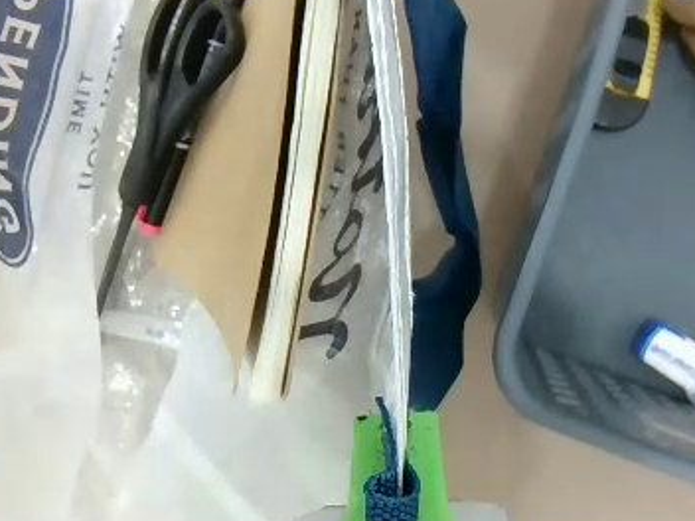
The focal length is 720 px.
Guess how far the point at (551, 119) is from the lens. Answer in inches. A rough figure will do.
13 in
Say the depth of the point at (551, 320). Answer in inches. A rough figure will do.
13 in
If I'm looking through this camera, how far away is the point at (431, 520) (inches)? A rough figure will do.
4 in
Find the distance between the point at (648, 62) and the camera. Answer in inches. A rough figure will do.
12 in
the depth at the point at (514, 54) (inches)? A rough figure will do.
13 in
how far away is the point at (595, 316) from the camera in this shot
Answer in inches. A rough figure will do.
13 in
